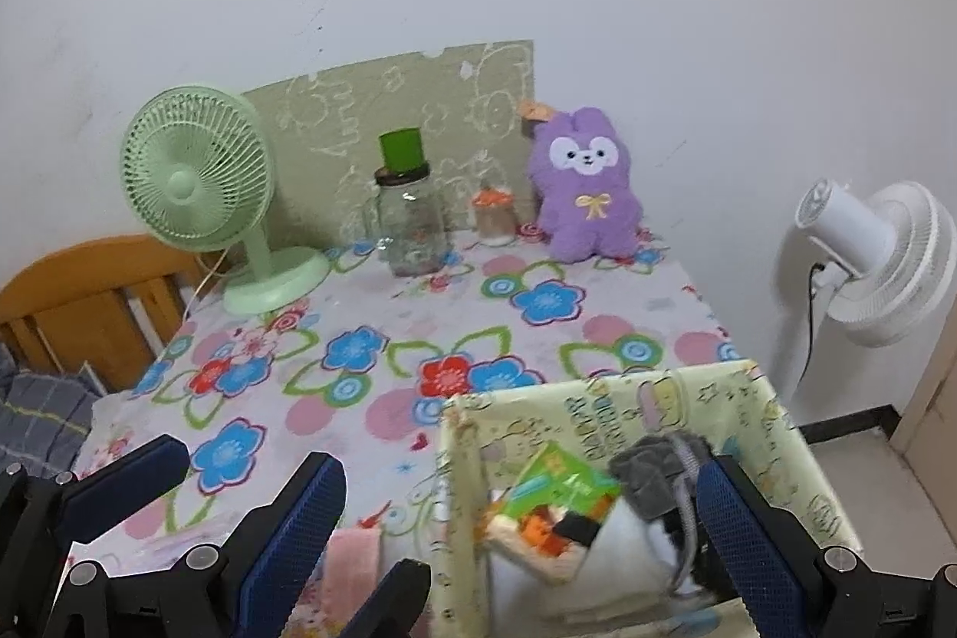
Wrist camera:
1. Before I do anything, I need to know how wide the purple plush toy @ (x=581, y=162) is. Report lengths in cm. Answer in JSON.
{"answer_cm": 12.4}
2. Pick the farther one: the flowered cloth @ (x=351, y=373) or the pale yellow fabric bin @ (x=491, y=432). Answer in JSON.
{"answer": "flowered cloth"}
